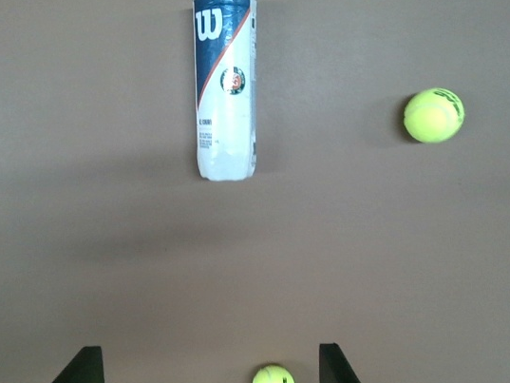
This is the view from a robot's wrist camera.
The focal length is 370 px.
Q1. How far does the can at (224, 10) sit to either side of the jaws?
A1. right 1 mm

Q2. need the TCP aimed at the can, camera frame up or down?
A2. up

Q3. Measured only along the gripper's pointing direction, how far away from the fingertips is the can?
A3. 261 mm

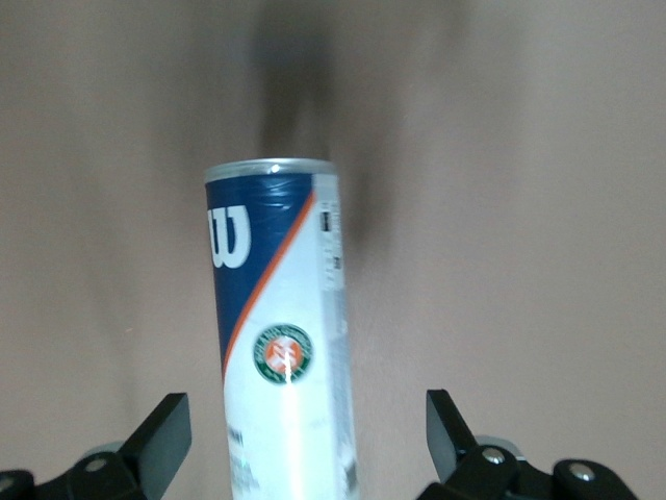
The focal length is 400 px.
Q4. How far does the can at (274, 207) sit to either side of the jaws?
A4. left 13 mm

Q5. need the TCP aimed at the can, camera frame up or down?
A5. up

